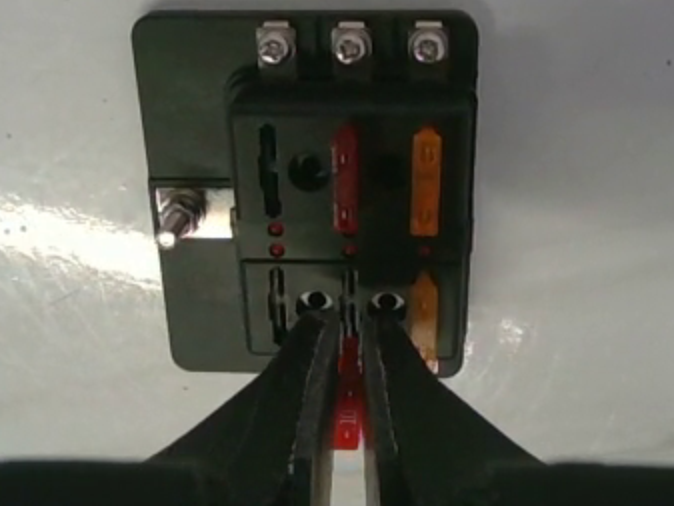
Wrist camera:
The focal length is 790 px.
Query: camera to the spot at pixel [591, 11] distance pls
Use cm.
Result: roughly 15.2 cm
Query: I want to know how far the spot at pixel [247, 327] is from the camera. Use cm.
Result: roughly 17.1 cm
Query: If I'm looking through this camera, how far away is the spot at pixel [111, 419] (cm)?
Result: roughly 20.8 cm
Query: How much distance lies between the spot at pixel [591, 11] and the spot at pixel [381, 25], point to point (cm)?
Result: roughly 4.2 cm
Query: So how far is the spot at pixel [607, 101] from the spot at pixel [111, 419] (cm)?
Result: roughly 14.5 cm
